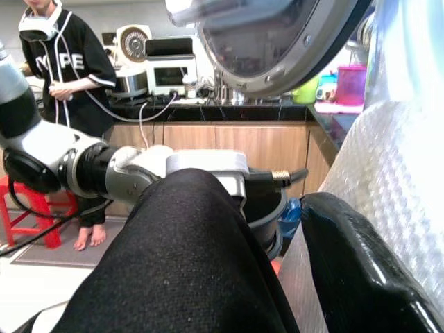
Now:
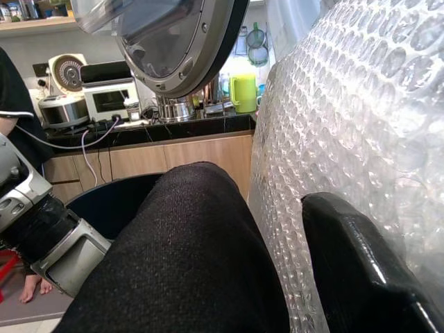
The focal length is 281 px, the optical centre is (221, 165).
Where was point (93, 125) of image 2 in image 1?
[151, 99]
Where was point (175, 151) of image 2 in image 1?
[226, 133]
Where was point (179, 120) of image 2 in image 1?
[234, 103]
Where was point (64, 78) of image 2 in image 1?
[128, 49]
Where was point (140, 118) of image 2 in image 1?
[196, 96]
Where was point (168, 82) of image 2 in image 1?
[251, 83]
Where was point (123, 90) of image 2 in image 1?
[183, 67]
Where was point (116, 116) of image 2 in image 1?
[173, 92]
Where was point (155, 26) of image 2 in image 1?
[248, 28]
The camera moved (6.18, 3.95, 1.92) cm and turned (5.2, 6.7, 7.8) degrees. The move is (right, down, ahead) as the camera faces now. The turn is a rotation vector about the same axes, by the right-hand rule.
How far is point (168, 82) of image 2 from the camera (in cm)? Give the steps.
Same point in image 1: (251, 83)
Lens distortion: small
Without the rotation = (251, 83) rotated by (-5.2, -6.7, -7.8) degrees = (208, 109)
Parallax in x = 208 - 168 = 40 px
Pixels from centre = 208 - 221 = -13 px
Depth = (focal length · move right - pixels from centre · move ahead) / parallax = (281 · 6.18 - (-13) · 1.92) / 40 = (1736.58 - (-24.96)) / 40 = 1761.54 / 40 = 44.0 cm
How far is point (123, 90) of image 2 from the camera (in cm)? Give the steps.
Same point in image 1: (183, 67)
Lens distortion: small
Without the rotation = (183, 67) rotated by (-5.2, -6.7, -7.8) degrees = (139, 101)
Parallax in x = 139 - 123 = 16 px
Pixels from centre = 139 - 221 = -82 px
Depth = (focal length · move right - pixels from centre · move ahead) / parallax = (281 · 6.18 - (-82) · 1.92) / 16 = (1736.58 - (-157.44)) / 16 = 1894.02 / 16 = 118.4 cm
